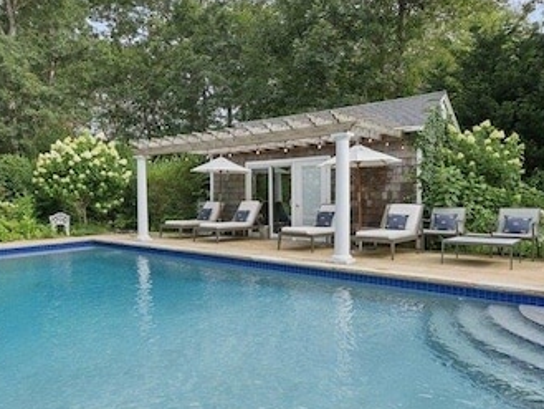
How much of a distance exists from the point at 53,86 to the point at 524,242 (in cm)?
2013

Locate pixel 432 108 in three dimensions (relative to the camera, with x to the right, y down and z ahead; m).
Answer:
(3.47, -2.09, 11.59)

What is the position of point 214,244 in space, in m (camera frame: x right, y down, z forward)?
(-1.49, 1.01, 13.06)

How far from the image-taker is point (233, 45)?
79.5 ft

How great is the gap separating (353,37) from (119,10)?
13.5 m

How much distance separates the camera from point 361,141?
1272cm

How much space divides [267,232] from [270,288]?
634cm

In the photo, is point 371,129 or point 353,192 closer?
point 371,129

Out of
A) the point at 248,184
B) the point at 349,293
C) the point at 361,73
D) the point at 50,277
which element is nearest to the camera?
the point at 349,293

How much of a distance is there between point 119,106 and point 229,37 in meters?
6.71

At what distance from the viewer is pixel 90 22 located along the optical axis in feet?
89.0

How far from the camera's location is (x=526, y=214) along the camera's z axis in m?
9.55

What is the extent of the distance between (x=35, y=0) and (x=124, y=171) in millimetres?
13088

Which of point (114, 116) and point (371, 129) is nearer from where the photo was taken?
point (371, 129)

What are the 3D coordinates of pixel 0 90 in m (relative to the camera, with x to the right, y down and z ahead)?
(-11.28, -4.73, 21.02)

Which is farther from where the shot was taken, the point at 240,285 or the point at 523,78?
the point at 523,78

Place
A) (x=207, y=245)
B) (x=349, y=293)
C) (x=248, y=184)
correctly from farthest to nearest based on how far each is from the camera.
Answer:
1. (x=248, y=184)
2. (x=207, y=245)
3. (x=349, y=293)

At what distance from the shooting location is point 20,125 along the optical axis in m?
22.0

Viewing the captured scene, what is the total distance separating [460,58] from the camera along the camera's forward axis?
1718 cm

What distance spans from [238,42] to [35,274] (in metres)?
16.8

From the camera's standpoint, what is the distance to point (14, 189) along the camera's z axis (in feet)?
53.5

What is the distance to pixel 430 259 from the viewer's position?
1009cm

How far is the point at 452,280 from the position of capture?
25.3 feet
